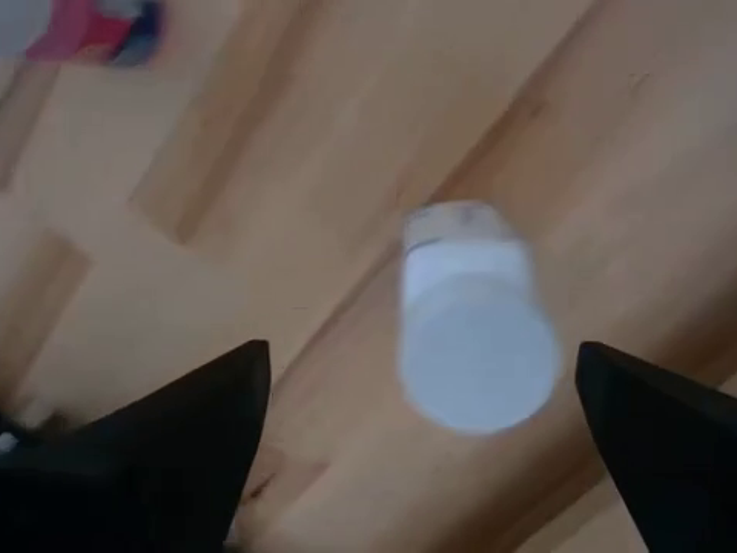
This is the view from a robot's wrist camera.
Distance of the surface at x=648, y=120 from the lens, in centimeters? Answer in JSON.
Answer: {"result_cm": 17}
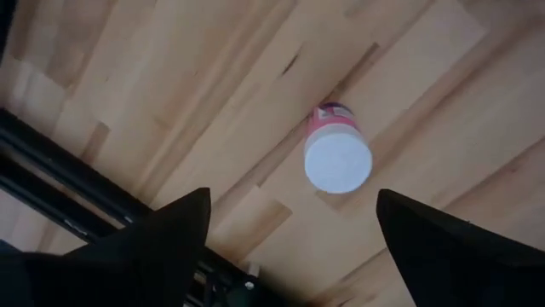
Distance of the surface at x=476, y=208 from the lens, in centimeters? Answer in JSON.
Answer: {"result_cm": 24}
